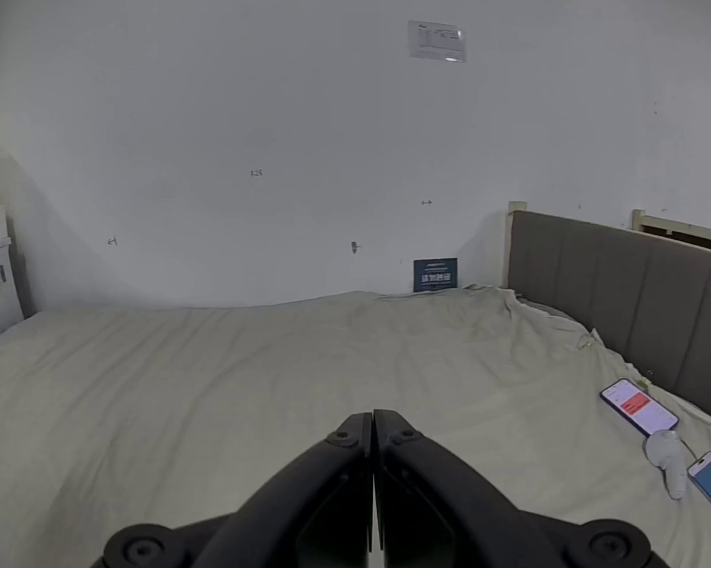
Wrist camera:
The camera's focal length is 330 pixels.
Q: Does the surface at 258,80 fall at a range of less than 45 centimetres from the camera? Answer in JSON.
A: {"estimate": false}
Q: Can you tell me whether the surface at 447,351 or the surface at 591,148 is closer to the camera? Answer in JSON.
A: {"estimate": "surface at 447,351"}
Q: which is deeper the surface at 405,304 or the surface at 445,488
Answer in JSON.
A: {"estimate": "surface at 405,304"}
Q: Estimate the true distance between the surface at 447,351 and the surface at 445,488. In centimeters, please. Answer in JSON.
A: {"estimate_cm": 72.0}
Q: What's the range from the camera to the surface at 317,103 in centimeters? Answer in JSON.
A: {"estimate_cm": 103.2}
Q: Depth estimate for the surface at 558,184, please. In centimeters, please. Answer in JSON.
A: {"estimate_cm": 117.4}
